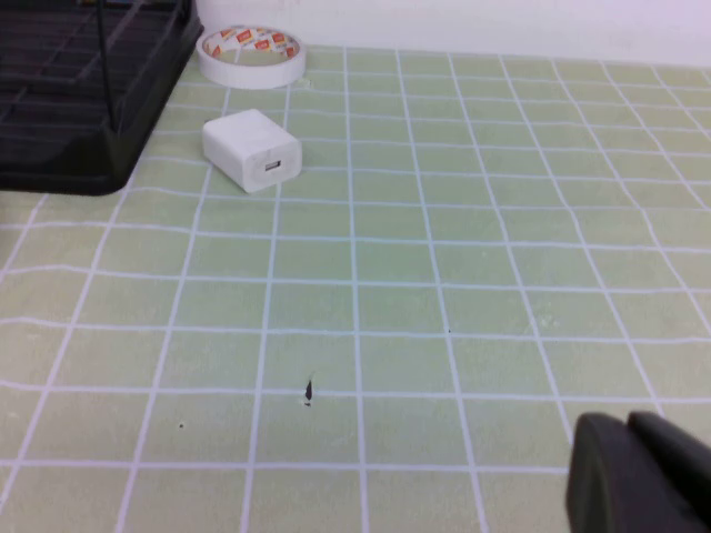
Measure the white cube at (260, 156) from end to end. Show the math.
True size ≈ 6.3 cm
Endpoints: (217, 119), (287, 179)
Size in pixels = √((287 − 217)² + (179 − 119)²) = 92 px
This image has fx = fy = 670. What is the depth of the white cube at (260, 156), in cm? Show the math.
Depth = focal length × true size / size in pixels = 670 × 6.3 / 92 = 45.9 cm
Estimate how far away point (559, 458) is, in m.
0.309
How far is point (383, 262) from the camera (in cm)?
40.6
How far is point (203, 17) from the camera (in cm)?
64.3
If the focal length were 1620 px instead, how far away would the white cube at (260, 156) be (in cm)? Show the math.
Depth = focal length × true size / size in pixels = 1620 × 6.3 / 92 = 110.9 cm
